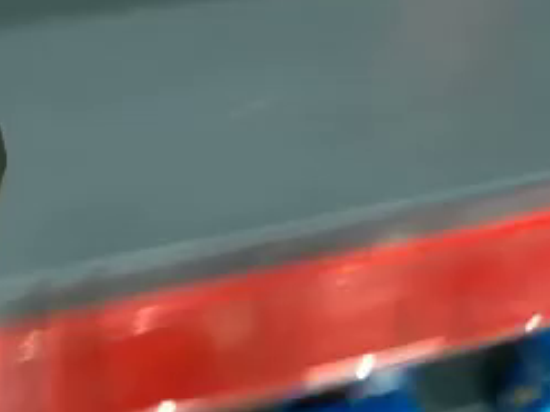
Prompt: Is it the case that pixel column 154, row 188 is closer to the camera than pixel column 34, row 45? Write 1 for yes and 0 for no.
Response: 1

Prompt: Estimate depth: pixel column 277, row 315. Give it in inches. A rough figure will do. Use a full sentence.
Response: Pixel column 277, row 315 appears at a camera distance of 8 inches.

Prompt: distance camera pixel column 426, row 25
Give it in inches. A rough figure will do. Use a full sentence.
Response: From the viewpoint of this photo, pixel column 426, row 25 is 11 inches away.

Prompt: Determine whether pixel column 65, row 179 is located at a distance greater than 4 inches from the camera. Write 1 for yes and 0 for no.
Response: 1

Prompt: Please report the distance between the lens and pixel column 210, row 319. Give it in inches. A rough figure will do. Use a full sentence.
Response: Pixel column 210, row 319 has a depth from the camera of 8 inches.

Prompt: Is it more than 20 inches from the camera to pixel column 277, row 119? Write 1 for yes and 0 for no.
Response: 0

